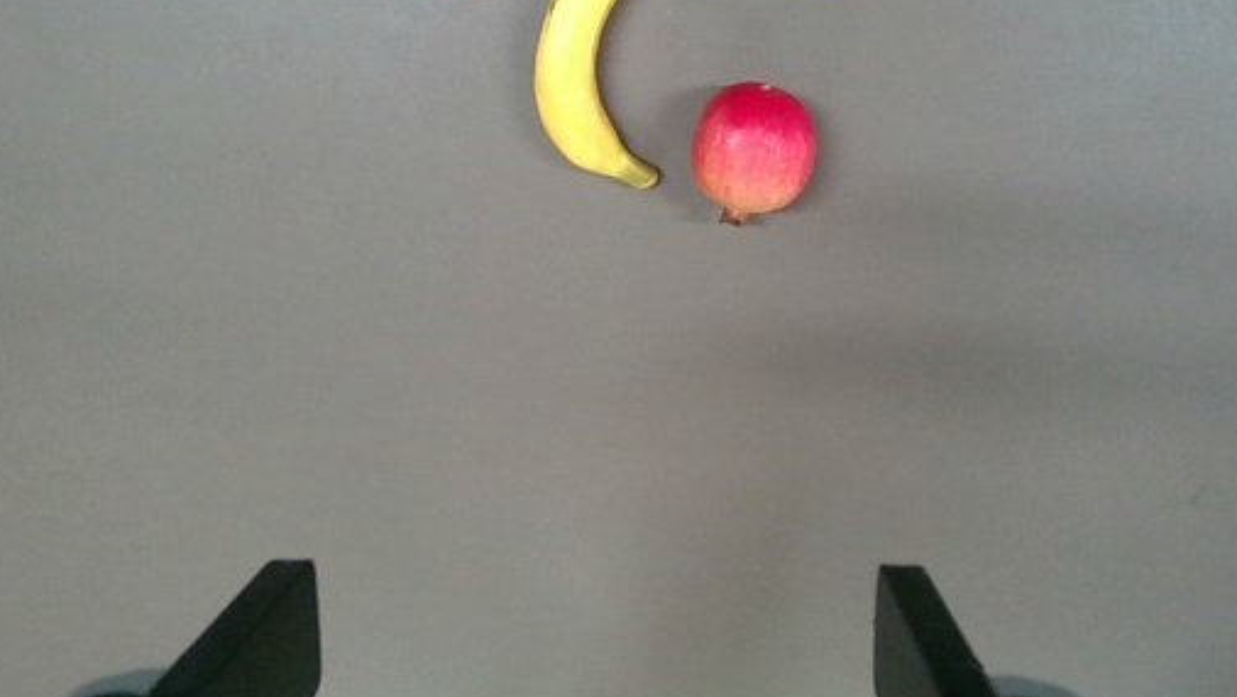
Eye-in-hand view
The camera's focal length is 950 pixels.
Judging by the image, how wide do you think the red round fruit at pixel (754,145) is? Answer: It's about 3.0 inches across.
